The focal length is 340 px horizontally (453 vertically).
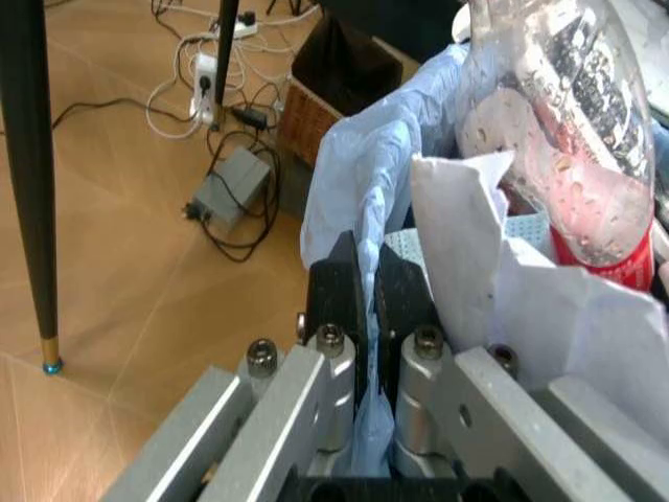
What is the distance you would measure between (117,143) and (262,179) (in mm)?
450

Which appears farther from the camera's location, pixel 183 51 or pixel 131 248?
pixel 183 51

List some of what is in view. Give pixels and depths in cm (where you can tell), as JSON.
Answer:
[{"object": "bottle", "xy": [569, 116]}, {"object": "blue bag", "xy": [355, 178], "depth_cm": 12.9}]

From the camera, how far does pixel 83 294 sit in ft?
2.592

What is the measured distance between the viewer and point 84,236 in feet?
2.818

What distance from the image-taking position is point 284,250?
104.8cm

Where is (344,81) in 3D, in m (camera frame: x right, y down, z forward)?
(0.045, -0.472, 1.255)

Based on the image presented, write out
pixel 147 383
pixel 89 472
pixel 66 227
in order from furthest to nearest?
1. pixel 66 227
2. pixel 147 383
3. pixel 89 472

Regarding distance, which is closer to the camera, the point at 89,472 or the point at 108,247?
the point at 89,472

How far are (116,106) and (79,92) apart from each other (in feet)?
0.361

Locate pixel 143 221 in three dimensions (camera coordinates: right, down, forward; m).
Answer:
(-0.527, -0.061, 0.937)

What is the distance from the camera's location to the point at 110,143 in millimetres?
1029

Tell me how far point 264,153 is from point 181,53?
52.4cm

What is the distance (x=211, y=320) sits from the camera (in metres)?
0.862

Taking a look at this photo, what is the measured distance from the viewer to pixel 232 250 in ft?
3.223

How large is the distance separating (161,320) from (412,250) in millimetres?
831

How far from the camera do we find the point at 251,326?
888 mm

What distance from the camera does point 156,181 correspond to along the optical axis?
3.331ft
